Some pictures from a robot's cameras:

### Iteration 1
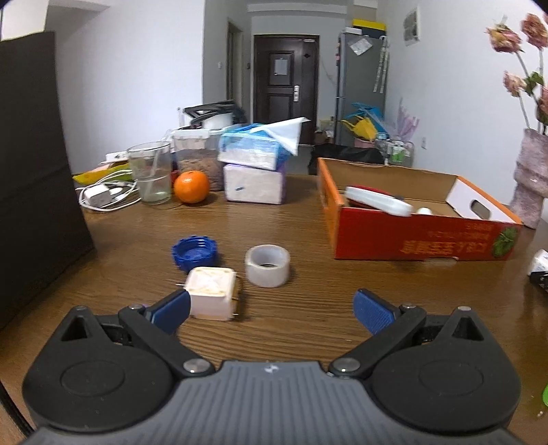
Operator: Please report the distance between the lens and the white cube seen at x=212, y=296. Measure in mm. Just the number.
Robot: 207

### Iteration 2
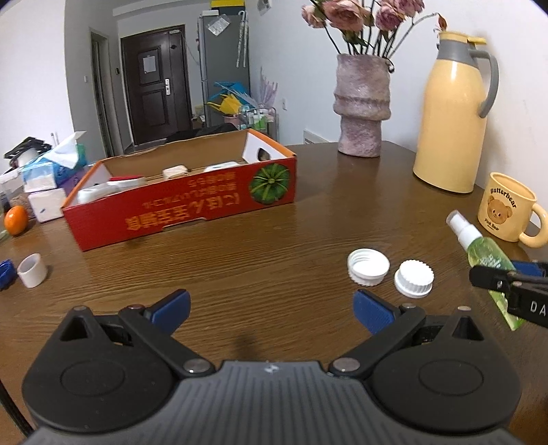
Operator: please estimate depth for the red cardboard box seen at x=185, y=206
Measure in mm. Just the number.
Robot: 316
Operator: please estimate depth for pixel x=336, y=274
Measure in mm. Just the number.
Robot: 249
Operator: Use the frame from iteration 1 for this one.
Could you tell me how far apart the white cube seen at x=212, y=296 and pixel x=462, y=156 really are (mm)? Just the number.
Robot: 1507
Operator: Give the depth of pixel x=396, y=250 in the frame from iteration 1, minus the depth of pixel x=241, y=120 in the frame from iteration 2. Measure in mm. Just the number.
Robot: -1805

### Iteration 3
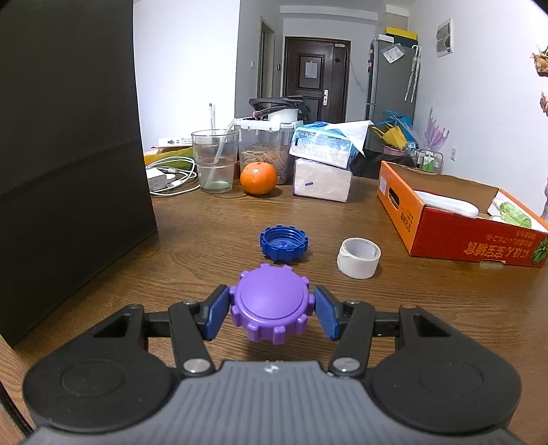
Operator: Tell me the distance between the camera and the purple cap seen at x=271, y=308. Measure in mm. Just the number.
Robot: 132
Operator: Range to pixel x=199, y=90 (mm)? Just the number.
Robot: 2435

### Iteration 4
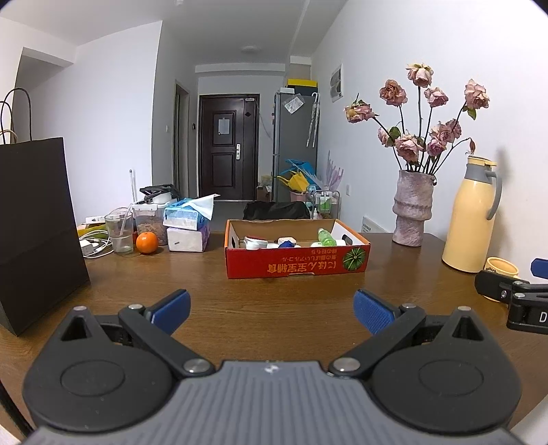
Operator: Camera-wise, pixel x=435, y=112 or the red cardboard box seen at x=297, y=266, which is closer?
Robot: red cardboard box seen at x=297, y=266
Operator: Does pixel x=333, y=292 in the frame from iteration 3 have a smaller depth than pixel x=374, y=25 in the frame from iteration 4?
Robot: yes
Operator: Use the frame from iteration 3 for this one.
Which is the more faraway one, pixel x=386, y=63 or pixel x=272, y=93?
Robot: pixel x=272, y=93
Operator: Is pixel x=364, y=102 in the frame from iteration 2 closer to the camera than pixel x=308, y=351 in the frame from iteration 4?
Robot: no
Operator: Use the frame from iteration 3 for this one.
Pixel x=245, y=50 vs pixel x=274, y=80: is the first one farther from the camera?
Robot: no
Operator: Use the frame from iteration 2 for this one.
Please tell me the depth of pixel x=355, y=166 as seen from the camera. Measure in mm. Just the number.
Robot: 512
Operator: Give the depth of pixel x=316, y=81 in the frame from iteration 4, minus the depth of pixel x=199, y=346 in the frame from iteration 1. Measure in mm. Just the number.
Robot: 2847
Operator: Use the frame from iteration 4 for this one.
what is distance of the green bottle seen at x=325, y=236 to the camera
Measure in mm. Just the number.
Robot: 602
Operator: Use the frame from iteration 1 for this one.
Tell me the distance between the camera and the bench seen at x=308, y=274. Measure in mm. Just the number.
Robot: 285
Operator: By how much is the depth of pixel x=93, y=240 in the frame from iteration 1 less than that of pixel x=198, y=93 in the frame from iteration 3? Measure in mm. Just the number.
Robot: 2126
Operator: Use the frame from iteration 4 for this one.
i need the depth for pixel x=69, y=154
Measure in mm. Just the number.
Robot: 2451
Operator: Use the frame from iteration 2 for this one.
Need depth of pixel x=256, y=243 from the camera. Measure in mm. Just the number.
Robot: 297
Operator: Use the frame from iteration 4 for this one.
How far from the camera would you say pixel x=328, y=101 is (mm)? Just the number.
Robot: 2570
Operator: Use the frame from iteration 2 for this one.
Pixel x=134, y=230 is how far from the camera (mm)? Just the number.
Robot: 305
